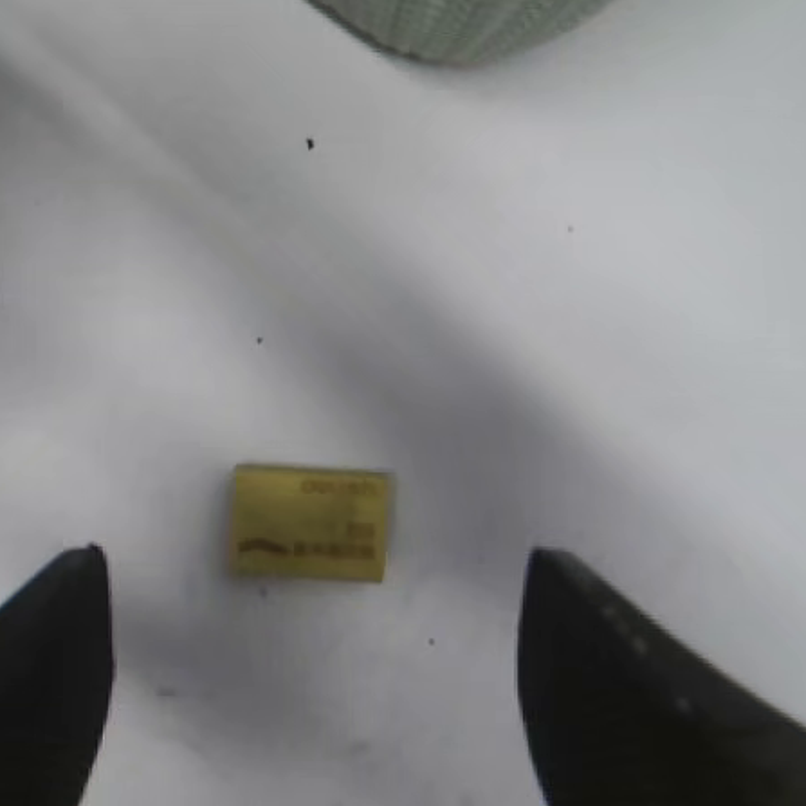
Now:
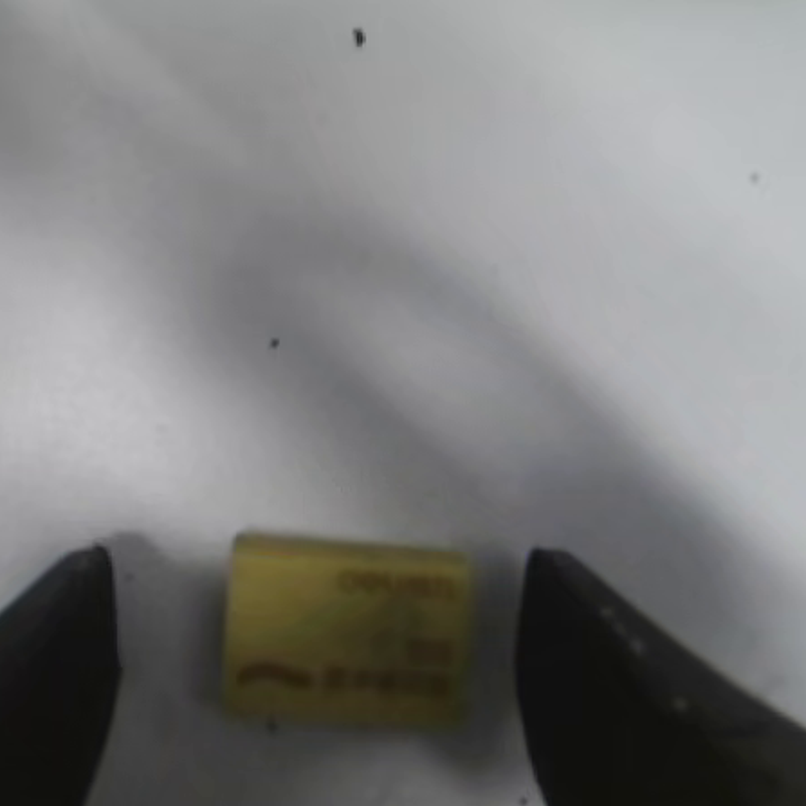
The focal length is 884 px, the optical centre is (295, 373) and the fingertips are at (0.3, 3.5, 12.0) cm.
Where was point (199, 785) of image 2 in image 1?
[215, 630]
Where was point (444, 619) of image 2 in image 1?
[370, 509]
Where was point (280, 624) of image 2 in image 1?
[265, 515]
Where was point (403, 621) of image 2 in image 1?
[343, 511]
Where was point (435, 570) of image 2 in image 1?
[364, 479]
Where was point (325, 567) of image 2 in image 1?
[293, 477]
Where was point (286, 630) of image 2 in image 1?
[269, 518]
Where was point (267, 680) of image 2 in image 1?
[258, 550]
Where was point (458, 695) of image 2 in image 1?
[381, 558]
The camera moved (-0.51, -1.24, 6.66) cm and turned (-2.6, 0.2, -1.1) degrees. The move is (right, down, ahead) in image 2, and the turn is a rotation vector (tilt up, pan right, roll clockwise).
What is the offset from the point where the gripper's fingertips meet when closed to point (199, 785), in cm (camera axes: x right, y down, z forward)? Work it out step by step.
In image 1: (215, 630)
Lens distortion: small
With the camera's turn undone = (215, 630) rotated by (2.6, -0.2, 1.1) degrees = (208, 586)
Disparity in y = 586 - 785 = -199 px
Pixels from centre = 586 - 373 = 213 px
Depth = (focal length * move down - pixels from centre * move ahead) / disparity = (884 * (-1.24) - 213 * 6.66) / (-199) = (-1096.16 - 1418.58) / (-199) = -2514.74 / (-199) = 12.6 cm
Right of the camera = (x - centre x) * depth / focal length = (199 - 295) * 12.6 / 884 = -1.4 cm
Down from the camera = (y - centre y) * depth / focal length = (785 - 373) * 12.6 / 884 = 5.9 cm
From the fingertips = (right, down, depth) - fingertips = (-1.4, 5.9, 12.6) - (0.3, 3.5, 12.0) = (-1.7, 2.4, 0.6) cm
Between the fingers? no
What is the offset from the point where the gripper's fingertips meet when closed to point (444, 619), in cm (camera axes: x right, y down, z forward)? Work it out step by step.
In image 1: (370, 509)
Lens distortion: small
With the camera's turn undone = (370, 509) rotated by (2.6, -0.2, 1.1) degrees = (364, 470)
Disparity in y = 470 - 619 = -149 px
Pixels from centre = 470 - 373 = 97 px
Depth = (focal length * move down - pixels from centre * move ahead) / disparity = (884 * (-1.24) - 97 * 6.66) / (-149) = (-1096.16 - 646.02) / (-149) = -1742.18 / (-149) = 11.7 cm
Right of the camera = (x - centre x) * depth / focal length = (444 - 295) * 11.7 / 884 = 2.0 cm
Down from the camera = (y - centre y) * depth / focal length = (619 - 373) * 11.7 / 884 = 3.3 cm
From the fingertips = (right, down, depth) - fingertips = (2.0, 3.3, 11.7) - (0.3, 3.5, 12.0) = (1.7, -0.2, -0.3) cm
Between the fingers? yes
